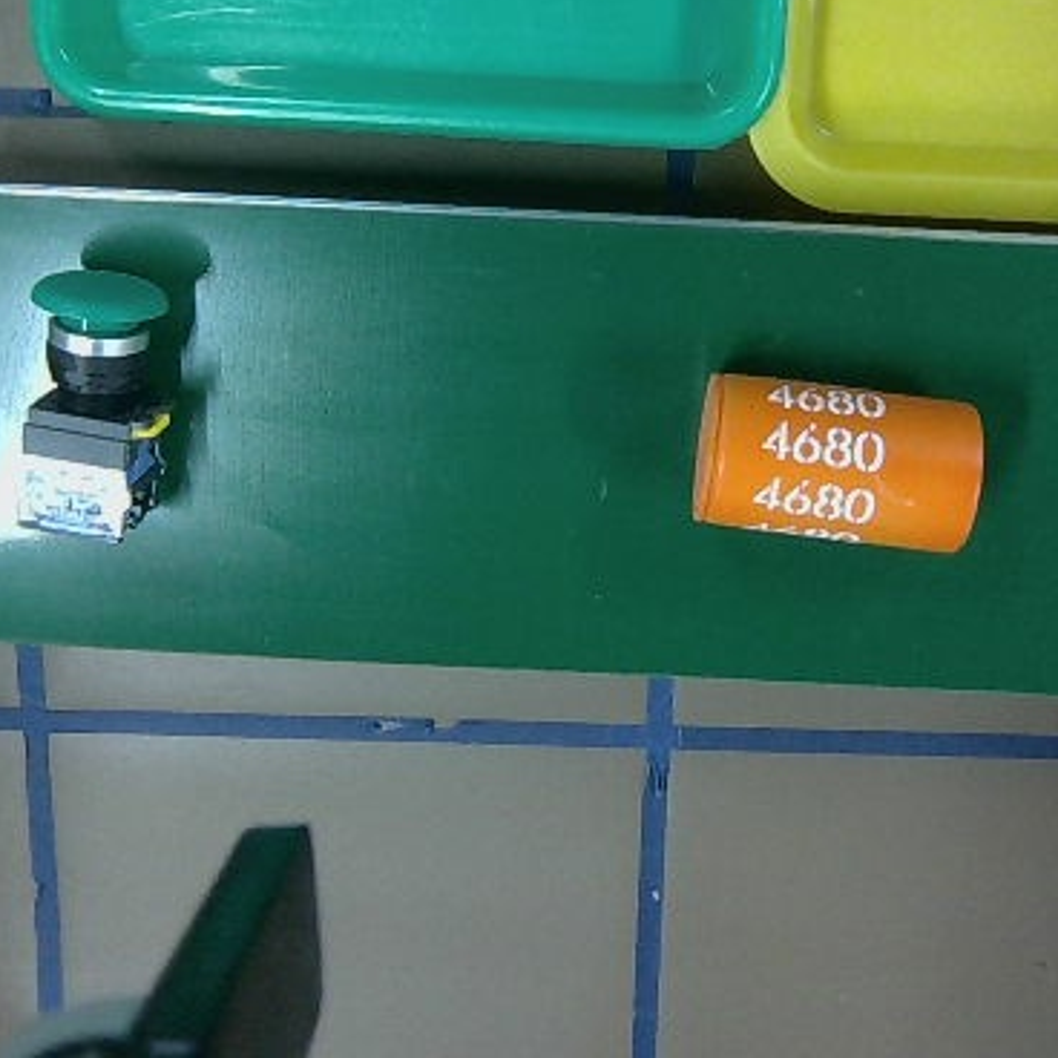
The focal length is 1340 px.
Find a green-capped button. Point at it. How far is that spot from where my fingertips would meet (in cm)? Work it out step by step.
Where the fingertips would meet: at (713, 849), depth ≈ 16.0 cm
Green-capped button: at (96, 303), depth ≈ 40.8 cm
Ahead = object depth - fingertip depth = 40.8 - 16.0 = 24.8 cm
Right of the fingertips ≈ -17.0 cm
Down from the fingertips ≈ -7.7 cm
Total distance = √(ahead² + right² + down²) = √(24.8² + (-17.0)² + (-7.7)²) = 31.0 cm
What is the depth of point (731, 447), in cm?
40.2
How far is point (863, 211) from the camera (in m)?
0.450
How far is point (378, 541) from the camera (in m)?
0.435
